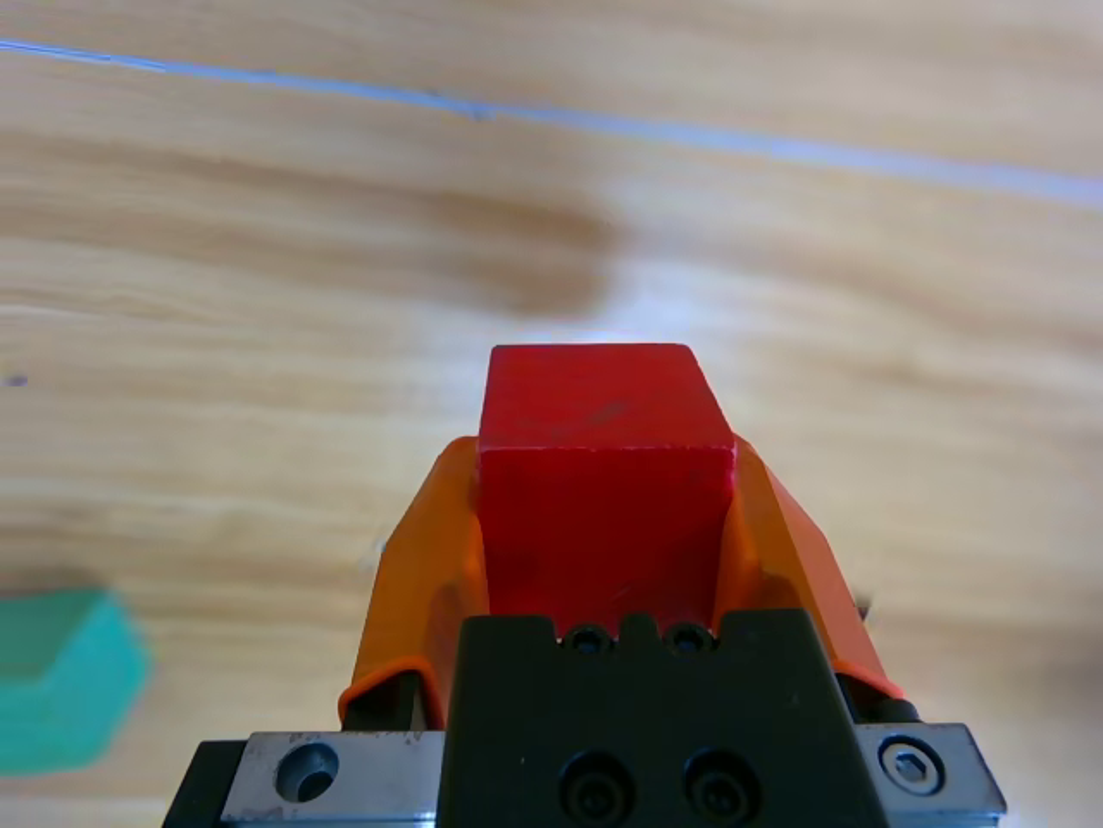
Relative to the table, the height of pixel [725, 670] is 5.5 inches.
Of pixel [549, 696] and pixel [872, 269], pixel [872, 269] is lower.
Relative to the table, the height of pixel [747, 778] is 5.9 inches.
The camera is 7.5 inches above the table.
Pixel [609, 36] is 0.0 inches above the table.
